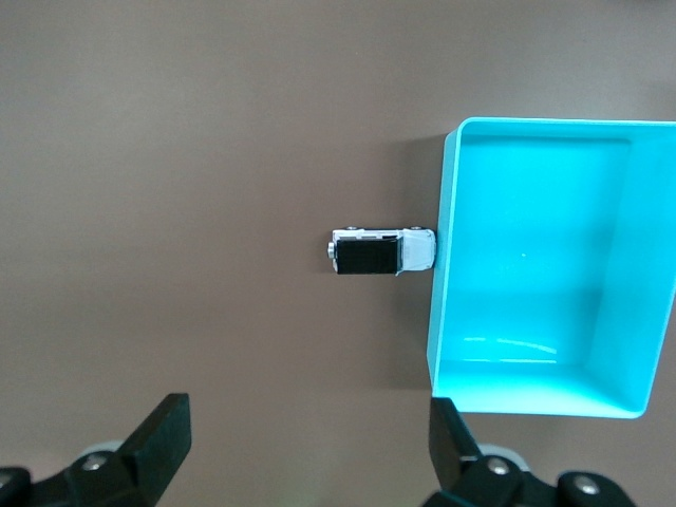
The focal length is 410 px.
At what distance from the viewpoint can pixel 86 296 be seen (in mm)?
551

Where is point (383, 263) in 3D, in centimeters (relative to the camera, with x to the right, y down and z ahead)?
(5.1, 1.0, 47.8)

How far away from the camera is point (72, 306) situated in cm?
55.5

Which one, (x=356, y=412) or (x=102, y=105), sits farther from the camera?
(x=356, y=412)

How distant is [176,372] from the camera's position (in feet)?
1.89

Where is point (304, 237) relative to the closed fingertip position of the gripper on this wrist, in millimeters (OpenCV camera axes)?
(-35, -83, 358)

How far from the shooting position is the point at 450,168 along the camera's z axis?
42.6cm

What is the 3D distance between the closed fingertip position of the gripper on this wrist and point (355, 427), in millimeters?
467

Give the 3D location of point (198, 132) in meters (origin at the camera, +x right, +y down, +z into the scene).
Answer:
(-0.172, -0.148, 0.491)

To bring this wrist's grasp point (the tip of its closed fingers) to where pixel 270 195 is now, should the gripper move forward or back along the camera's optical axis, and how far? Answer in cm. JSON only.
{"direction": "forward", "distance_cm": 34.5}

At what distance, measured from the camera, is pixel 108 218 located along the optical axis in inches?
20.55

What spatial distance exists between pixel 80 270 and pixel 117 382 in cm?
17.1

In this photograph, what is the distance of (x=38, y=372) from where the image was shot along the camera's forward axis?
583 millimetres

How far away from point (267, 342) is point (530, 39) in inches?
19.30

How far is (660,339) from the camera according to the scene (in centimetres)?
44.3

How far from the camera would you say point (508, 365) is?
0.55 m

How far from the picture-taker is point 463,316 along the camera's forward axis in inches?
21.40

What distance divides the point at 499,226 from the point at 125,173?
0.47m

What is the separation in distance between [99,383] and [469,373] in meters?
0.52

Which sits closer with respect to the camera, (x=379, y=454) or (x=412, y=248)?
(x=412, y=248)

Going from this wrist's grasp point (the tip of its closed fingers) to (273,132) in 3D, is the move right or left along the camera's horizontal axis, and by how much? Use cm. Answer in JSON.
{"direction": "left", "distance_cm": 7.0}

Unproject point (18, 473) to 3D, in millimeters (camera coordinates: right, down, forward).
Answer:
(-85, 58, 108)

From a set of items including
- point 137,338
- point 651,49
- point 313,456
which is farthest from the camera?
point 313,456

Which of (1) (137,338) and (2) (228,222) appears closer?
(2) (228,222)

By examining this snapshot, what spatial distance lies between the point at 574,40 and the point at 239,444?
2.234ft

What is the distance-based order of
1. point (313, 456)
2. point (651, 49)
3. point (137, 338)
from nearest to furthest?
point (651, 49) < point (137, 338) < point (313, 456)

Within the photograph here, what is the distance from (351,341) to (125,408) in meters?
0.35
